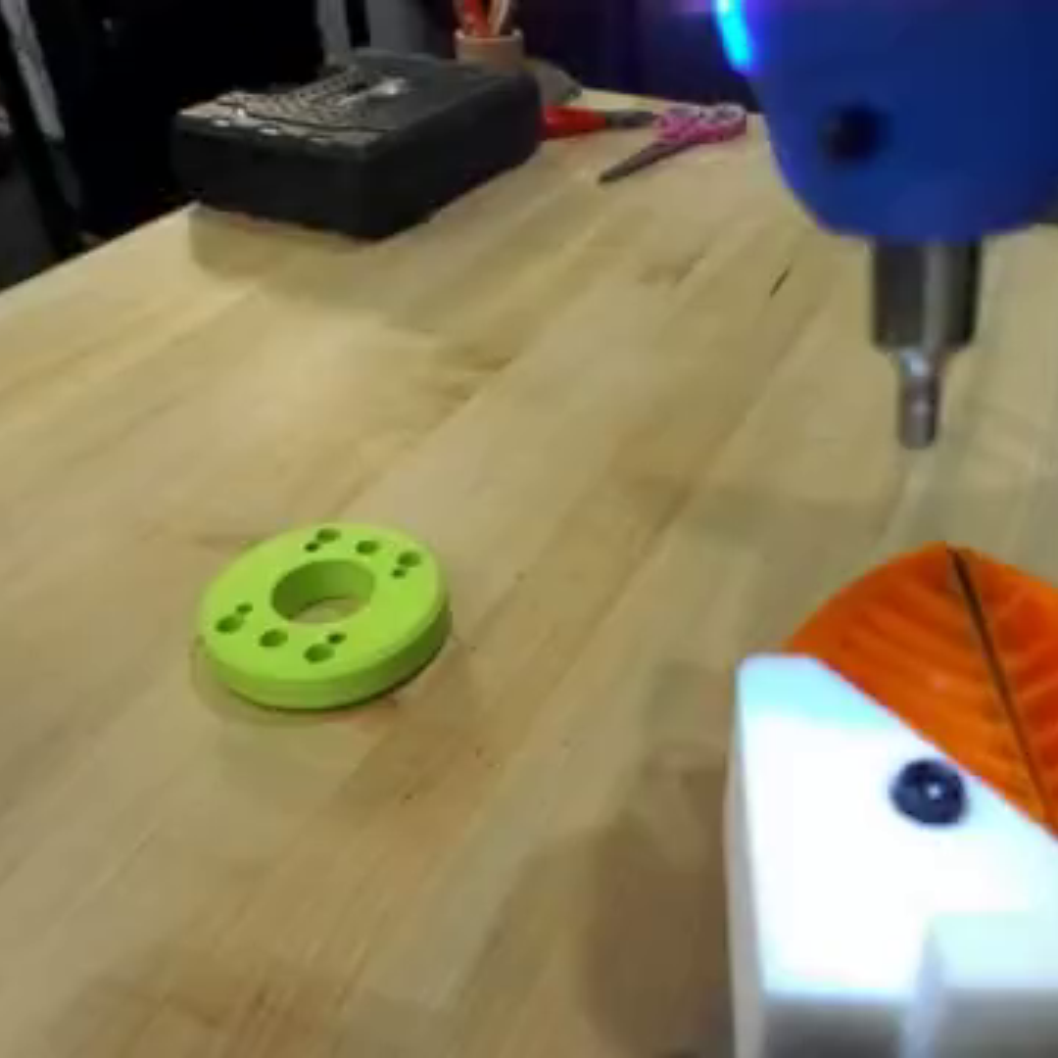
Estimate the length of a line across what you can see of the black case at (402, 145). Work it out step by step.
Physical size: about 26.1 cm
Opposite edges: (174, 145), (536, 145)
Apparent size = 536 - 174 = 362 px
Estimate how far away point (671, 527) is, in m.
0.471
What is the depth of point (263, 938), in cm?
31.0
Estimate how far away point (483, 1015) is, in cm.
29.3
